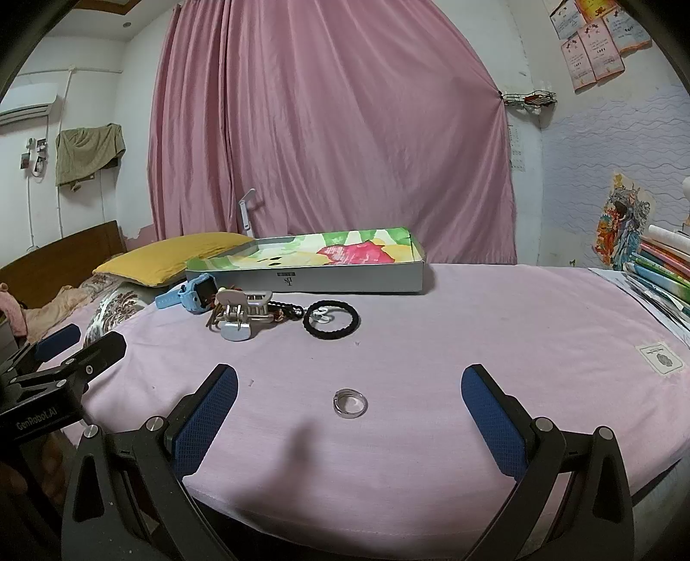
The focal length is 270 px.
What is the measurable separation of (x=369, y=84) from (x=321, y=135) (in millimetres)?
392

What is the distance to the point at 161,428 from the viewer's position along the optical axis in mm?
60

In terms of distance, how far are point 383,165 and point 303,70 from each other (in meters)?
0.749

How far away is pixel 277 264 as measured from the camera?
17.97 inches

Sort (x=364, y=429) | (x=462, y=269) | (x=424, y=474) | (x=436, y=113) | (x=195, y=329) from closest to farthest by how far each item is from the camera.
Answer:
(x=424, y=474) → (x=364, y=429) → (x=195, y=329) → (x=462, y=269) → (x=436, y=113)

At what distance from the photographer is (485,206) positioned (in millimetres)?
1221

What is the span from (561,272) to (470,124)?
1.142 m

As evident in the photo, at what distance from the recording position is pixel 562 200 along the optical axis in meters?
0.951

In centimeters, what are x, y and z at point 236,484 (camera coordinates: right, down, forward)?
(-5.7, 10.0, 10.1)

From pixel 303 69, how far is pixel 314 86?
5.86 inches

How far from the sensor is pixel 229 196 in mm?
1435

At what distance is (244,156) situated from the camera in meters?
1.405

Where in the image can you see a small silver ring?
(349, 404)

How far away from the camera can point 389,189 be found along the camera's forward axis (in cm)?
129.4

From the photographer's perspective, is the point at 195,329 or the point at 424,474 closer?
the point at 424,474

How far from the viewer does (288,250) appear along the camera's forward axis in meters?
0.544

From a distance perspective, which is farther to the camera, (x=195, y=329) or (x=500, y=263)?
(x=500, y=263)

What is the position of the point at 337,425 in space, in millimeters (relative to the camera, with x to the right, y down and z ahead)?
(-6, 79, 143)
